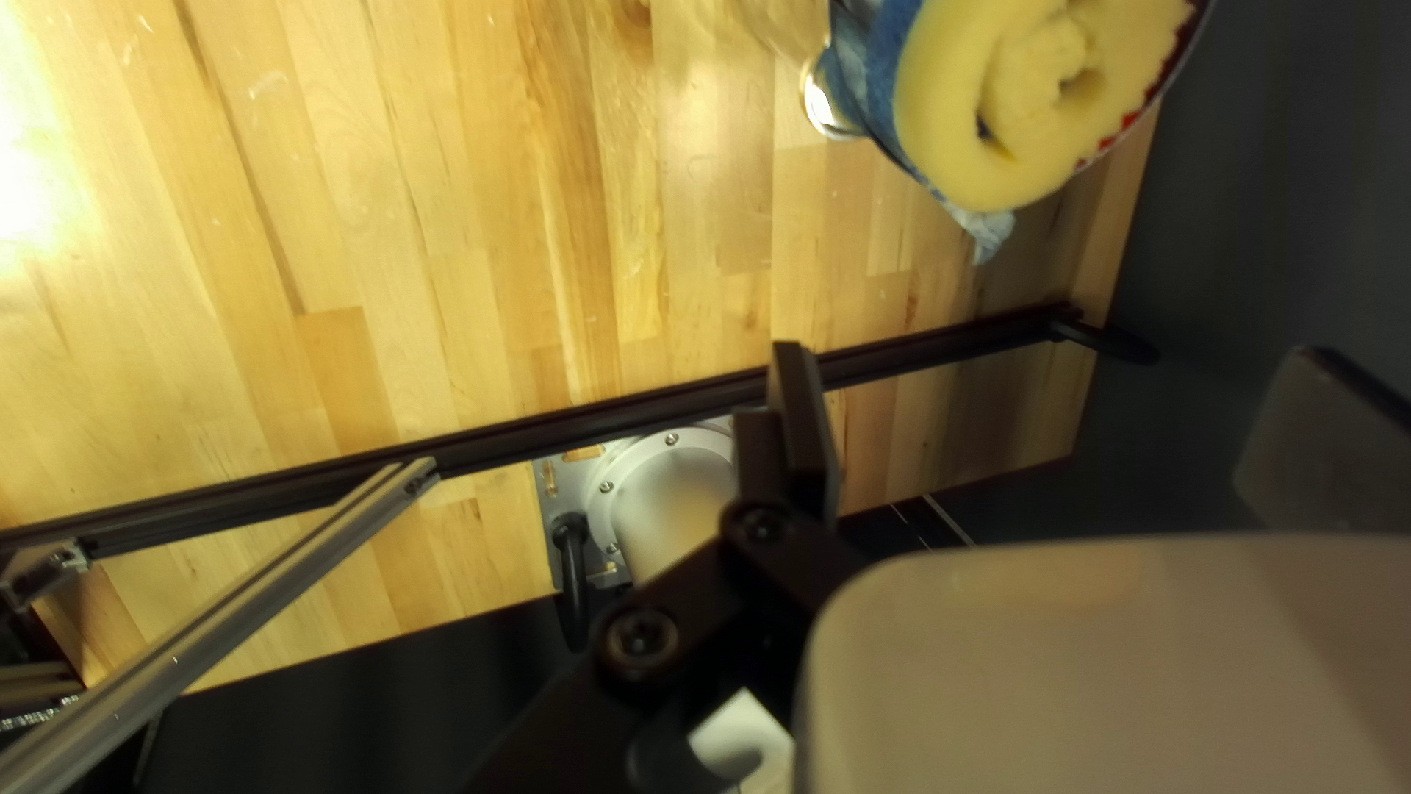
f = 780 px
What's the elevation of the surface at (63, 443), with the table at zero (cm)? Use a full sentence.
Measured up from the table, the surface at (63, 443) is at 0.0 centimeters.
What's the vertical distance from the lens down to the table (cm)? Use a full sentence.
The lens's height over the table is 43.5 centimeters.
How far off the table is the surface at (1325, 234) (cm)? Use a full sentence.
Relative to the table, the height of the surface at (1325, 234) is 12.5 centimeters.
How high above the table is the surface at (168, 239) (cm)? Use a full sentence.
Relative to the table, the height of the surface at (168, 239) is 0.0 centimeters.
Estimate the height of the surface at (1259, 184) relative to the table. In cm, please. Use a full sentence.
The surface at (1259, 184) is 7.8 centimeters above the table.
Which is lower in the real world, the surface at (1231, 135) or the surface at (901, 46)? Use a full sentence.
The one that's lower is the surface at (1231, 135).
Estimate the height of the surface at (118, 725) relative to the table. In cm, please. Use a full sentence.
The surface at (118, 725) is 15.5 centimeters above the table.
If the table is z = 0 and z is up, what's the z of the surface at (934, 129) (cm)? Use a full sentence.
Measured up from the table, the surface at (934, 129) is at 21.5 centimeters.
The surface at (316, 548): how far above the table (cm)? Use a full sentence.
The surface at (316, 548) is 7.9 centimeters above the table.
